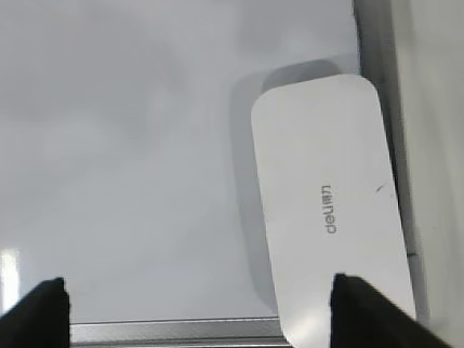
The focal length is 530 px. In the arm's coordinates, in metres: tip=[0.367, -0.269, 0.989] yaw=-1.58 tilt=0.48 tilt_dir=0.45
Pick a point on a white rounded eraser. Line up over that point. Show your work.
White rounded eraser: at (331, 224)
Going straight down, the gripper lands at: (260, 246)
Gap right in the image ~ 0.036 m
Gap up in the image ~ 0.013 m
Image right, in the arm's axes = (cos(yaw), sin(yaw)) = (cos(-1.58), sin(-1.58)) = (-0.009, -1.000)
Image up, in the arm's axes = (-sin(yaw), cos(yaw)) = (1.000, -0.009)
Move = gap right * image right + gap up * image up = 0.036 * (-0.009, -1.000) + 0.013 * (1.000, -0.009) = (0.013, -0.036) m
Target = tip + move = (0.367, -0.269) + (0.013, -0.036) = (0.380, -0.305) m
Distance to move = sqrt(0.013**2 + (-0.036)**2) = 0.038 m
Lined up before the move (within 0.02 m)? 0.038 >= 0.02, so no
